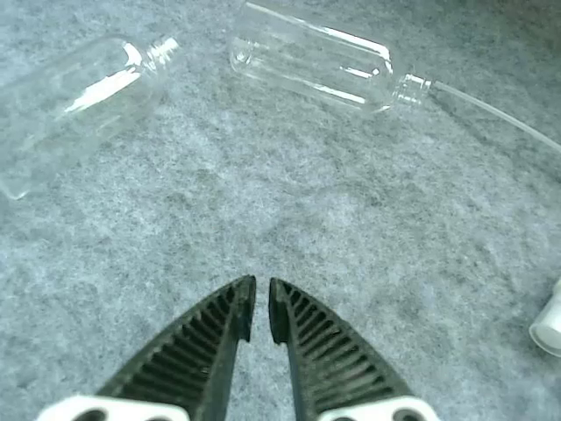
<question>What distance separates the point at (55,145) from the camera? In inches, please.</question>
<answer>8.0 in.</answer>
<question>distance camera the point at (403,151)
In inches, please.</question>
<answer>8.9 in.</answer>
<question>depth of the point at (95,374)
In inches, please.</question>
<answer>5.8 in.</answer>
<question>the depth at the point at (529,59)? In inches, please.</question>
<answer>11.3 in.</answer>
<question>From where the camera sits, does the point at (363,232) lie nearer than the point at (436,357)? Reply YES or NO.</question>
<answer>NO.</answer>
